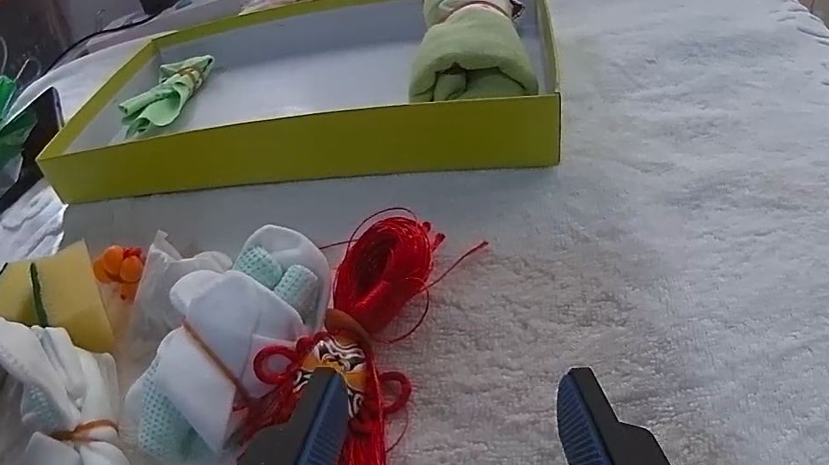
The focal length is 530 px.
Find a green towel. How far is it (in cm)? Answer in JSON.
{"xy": [472, 53], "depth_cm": 19.9}
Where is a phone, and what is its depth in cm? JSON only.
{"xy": [28, 130], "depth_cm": 32.5}
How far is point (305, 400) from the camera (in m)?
0.102
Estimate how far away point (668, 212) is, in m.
0.185
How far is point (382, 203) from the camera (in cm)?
21.1
